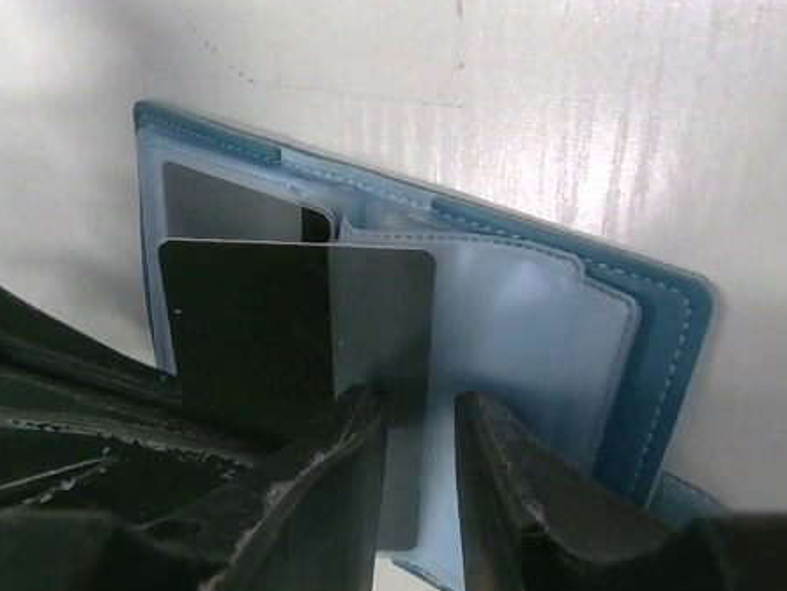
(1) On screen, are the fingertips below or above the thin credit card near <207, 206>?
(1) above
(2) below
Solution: 2
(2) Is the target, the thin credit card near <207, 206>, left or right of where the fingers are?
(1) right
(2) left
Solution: 2
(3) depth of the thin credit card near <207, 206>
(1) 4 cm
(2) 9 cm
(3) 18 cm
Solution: 3
